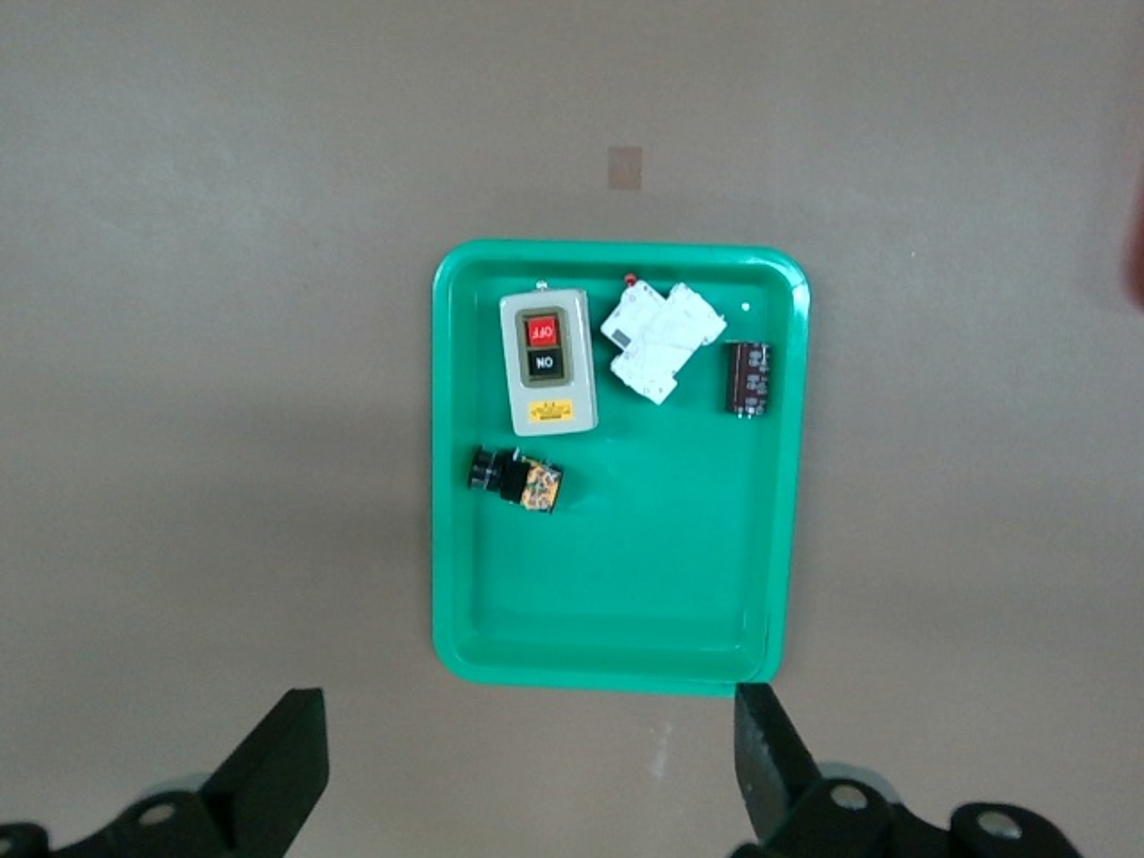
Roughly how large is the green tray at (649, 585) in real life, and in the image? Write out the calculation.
True size ≈ 32.6 cm
Opposite edges: (608, 689), (623, 244)
Size in the image = √((623 − 608)² + (689 − 244)²) = 445 px
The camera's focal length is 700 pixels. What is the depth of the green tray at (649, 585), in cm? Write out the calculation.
Depth = focal length × true size ÷ size in the image = 700 × 32.6 ÷ 445 = 51.3 cm
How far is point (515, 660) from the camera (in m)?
0.53
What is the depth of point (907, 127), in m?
0.47
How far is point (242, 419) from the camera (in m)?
0.53
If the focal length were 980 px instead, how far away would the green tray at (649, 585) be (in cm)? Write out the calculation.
Depth = focal length × true size ÷ size in the image = 980 × 32.6 ÷ 445 = 71.8 cm
